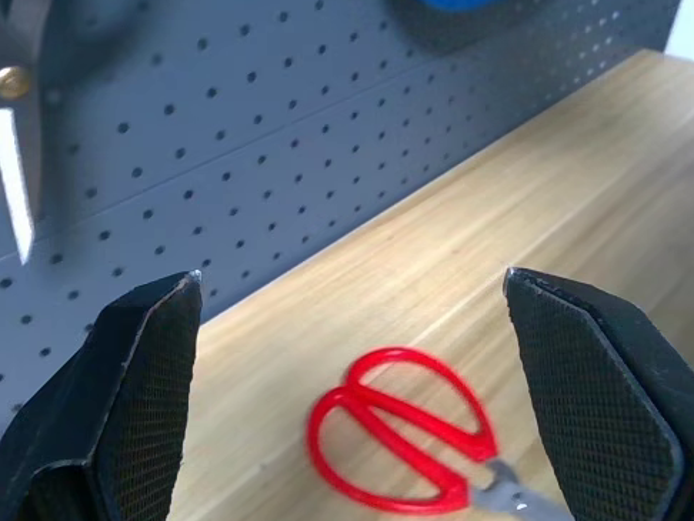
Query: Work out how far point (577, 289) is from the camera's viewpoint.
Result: about 9.0 centimeters
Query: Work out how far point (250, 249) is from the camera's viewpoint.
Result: about 36.4 centimeters
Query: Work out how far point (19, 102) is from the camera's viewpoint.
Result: about 18.8 centimeters
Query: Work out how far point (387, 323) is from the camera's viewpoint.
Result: about 33.8 centimeters
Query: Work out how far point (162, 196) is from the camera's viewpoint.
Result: about 29.4 centimeters
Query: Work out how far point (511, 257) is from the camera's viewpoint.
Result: about 37.9 centimeters
